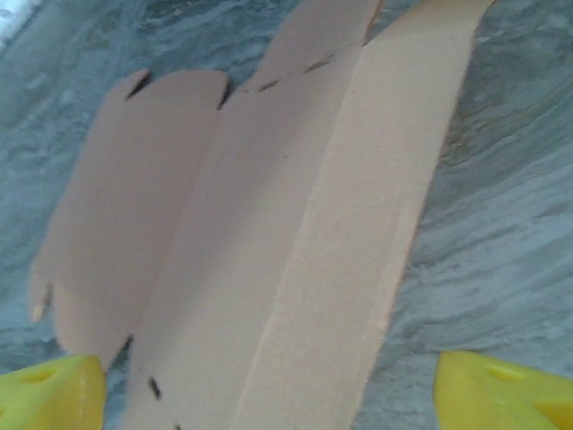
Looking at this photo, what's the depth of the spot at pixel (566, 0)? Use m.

0.208 meters.

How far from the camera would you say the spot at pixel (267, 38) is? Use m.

0.293 meters.

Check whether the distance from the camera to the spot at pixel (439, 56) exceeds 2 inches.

Yes.

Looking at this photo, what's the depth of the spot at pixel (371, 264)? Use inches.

4.5 inches.

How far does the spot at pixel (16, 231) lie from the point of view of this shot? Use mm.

370 millimeters.

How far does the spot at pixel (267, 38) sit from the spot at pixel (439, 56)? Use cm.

19.1 centimeters.

